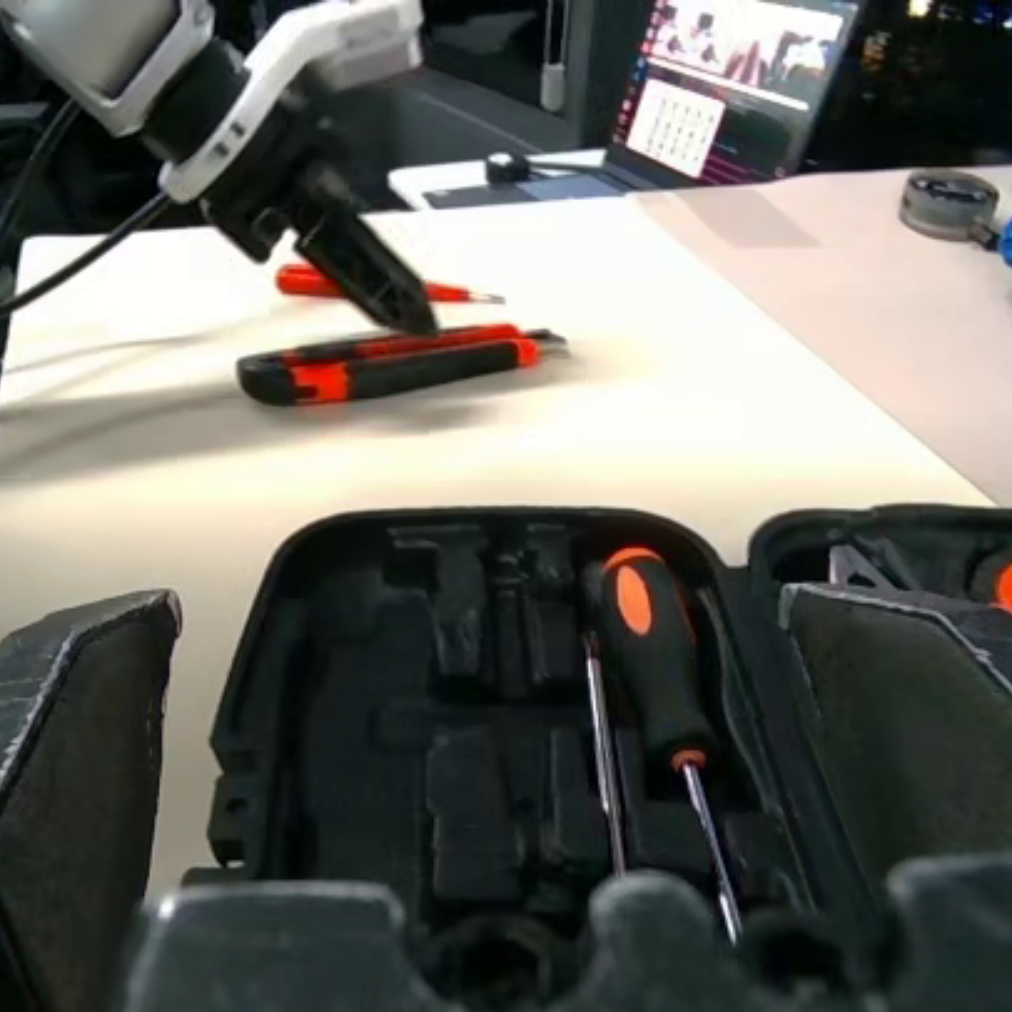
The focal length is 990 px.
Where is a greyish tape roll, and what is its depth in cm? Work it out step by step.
Pixel: (953, 205)
Edge pixels: (902, 194), (992, 214)
Apparent size = √((992 − 902)² + (214 − 194)²) = 92 px
True size ≈ 5.0 cm
Distance = focal length × true size ÷ apparent size = 990 × 5.0 ÷ 92 = 53.8 cm
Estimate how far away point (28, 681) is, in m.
0.070
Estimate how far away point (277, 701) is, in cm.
24.8
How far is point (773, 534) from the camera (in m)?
0.305
